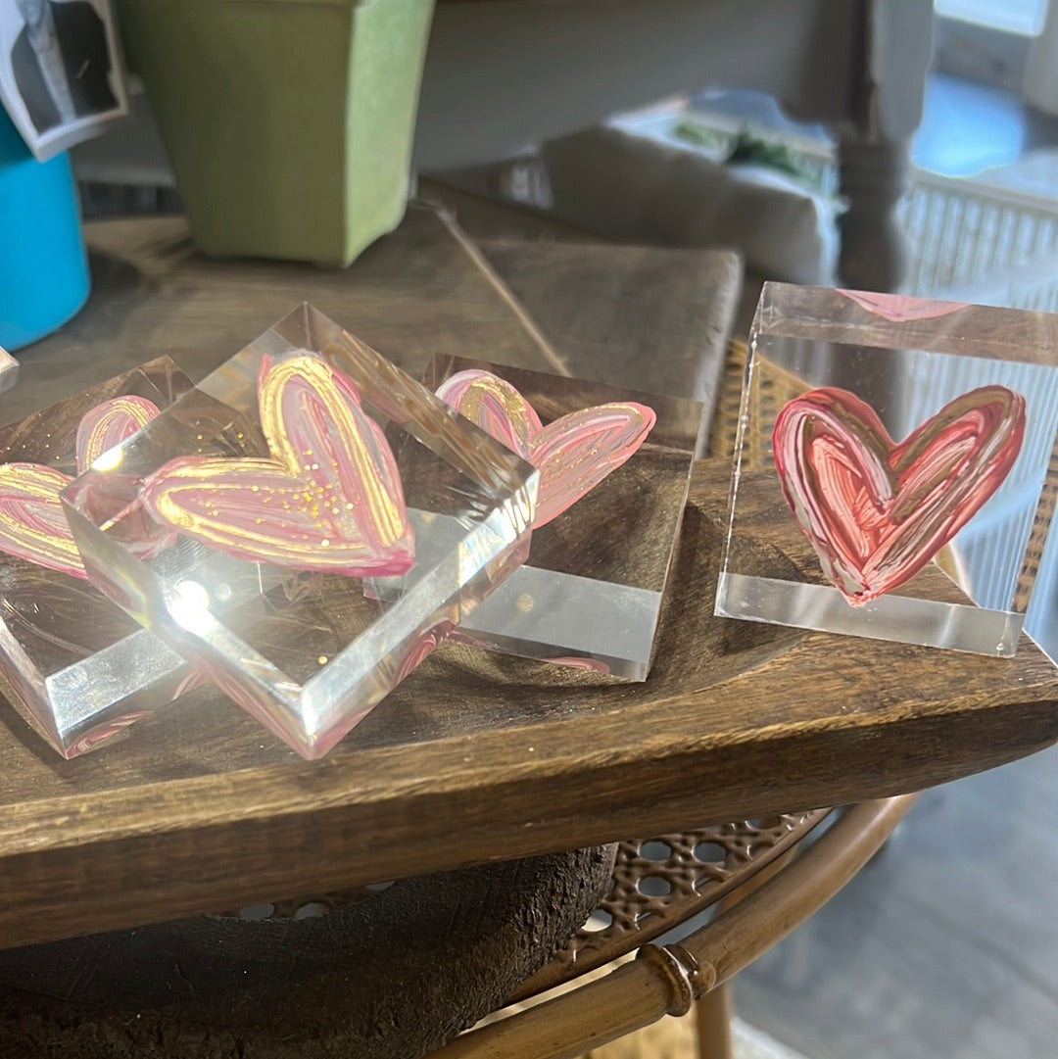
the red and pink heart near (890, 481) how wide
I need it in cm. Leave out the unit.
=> 7.4
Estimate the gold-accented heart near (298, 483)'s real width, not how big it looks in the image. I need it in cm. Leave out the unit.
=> 7.4
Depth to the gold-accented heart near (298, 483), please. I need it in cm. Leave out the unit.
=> 54.2
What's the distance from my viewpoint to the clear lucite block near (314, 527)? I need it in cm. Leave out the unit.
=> 53.5
